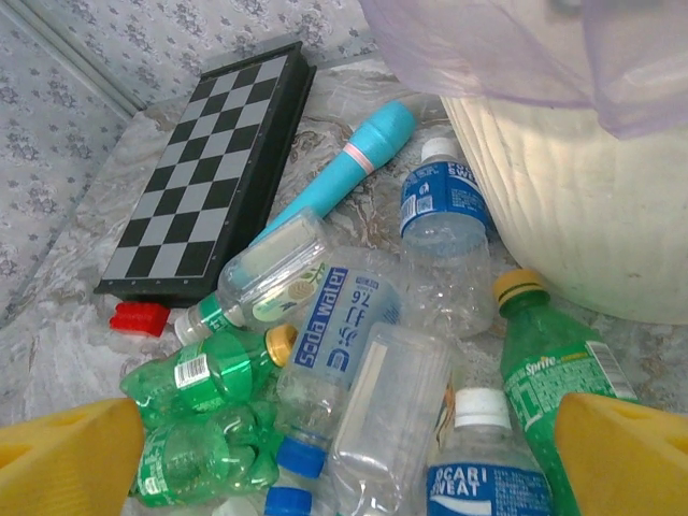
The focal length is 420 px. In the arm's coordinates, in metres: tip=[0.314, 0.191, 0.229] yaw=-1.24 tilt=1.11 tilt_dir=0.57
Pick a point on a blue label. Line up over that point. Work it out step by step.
Blue label: pixel (464, 488)
Going straight down, the gripper lands at: (482, 487)
Gap right in the picture ≈ -0.009 m
Gap up in the picture ≈ 0.000 m
Picture right, in the arm's axes = (cos(yaw), sin(yaw)) = (cos(-1.24), sin(-1.24)) = (0.325, -0.946)
Picture up, in the arm's axes = (-sin(yaw), cos(yaw)) = (0.946, 0.325)
Move = gap right × picture right + gap up × picture up = -0.009 × (0.325, -0.946) + 0.000 × (0.946, 0.325) = (-0.003, 0.009) m
New position = tip + move = (0.314, 0.191) + (-0.003, 0.009) = (0.311, 0.200) m
Length of the move = √((-0.003)² + 0.009²) = 0.009 m
Lined up to begin with (within 0.02 m)? 0.009 < 0.02, so yes
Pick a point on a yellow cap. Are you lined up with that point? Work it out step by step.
Yellow cap: pixel (281, 339)
Going straight down, the gripper lands at: (482, 487)
Gap right in the picture ≈ -0.132 m
Gap up in the picture ≈ 0.110 m
Picture right, in the arm's axes = (cos(yaw), sin(yaw)) = (cos(-1.24), sin(-1.24)) = (0.325, -0.946)
Picture up, in the arm's axes = (-sin(yaw), cos(yaw)) = (0.946, 0.325)
Move = gap right × picture right + gap up × picture up = -0.132 × (0.325, -0.946) + 0.110 × (0.946, 0.325) = (0.061, 0.161) m
New position = tip + move = (0.314, 0.191) + (0.061, 0.161) = (0.375, 0.352) m
Length of the move = √(0.061² + 0.161²) = 0.172 m
Lined up (within 0.02 m)? 0.172 ≥ 0.02, so no
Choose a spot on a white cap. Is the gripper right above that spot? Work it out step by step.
White cap: pixel (478, 405)
Going straight down, the gripper lands at: (482, 487)
Gap right in the picture ≈ 0.003 m
Gap up in the picture ≈ 0.042 m
Picture right, in the arm's axes = (cos(yaw), sin(yaw)) = (cos(-1.24), sin(-1.24)) = (0.325, -0.946)
Picture up, in the arm's axes = (-sin(yaw), cos(yaw)) = (0.946, 0.325)
Move = gap right × picture right + gap up × picture up = 0.003 × (0.325, -0.946) + 0.042 × (0.946, 0.325) = (0.041, 0.011) m
New position = tip + move = (0.314, 0.191) + (0.041, 0.011) = (0.355, 0.202) m
Length of the move = √(0.041² + 0.011²) = 0.042 m
Lined up (within 0.02 m)? 0.042 ≥ 0.02, so no
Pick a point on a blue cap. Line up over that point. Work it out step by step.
Blue cap: pixel (304, 459)
Going straight down, the gripper lands at: (482, 487)
Gap right in the picture ≈ -0.114 m
Gap up in the picture ≈ 0.025 m
Picture right, in the arm's axes = (cos(yaw), sin(yaw)) = (cos(-1.24), sin(-1.24)) = (0.325, -0.946)
Picture up, in the arm's axes = (-sin(yaw), cos(yaw)) = (0.946, 0.325)
Move = gap right × picture right + gap up × picture up = -0.114 × (0.325, -0.946) + 0.025 × (0.946, 0.325) = (-0.013, 0.116) m
New position = tip + move = (0.314, 0.191) + (-0.013, 0.116) = (0.301, 0.307) m
Length of the move = √((-0.013)² + 0.116²) = 0.117 m
Lined up to begin with (within 0.02 m)? 0.117 ≥ 0.02, so no
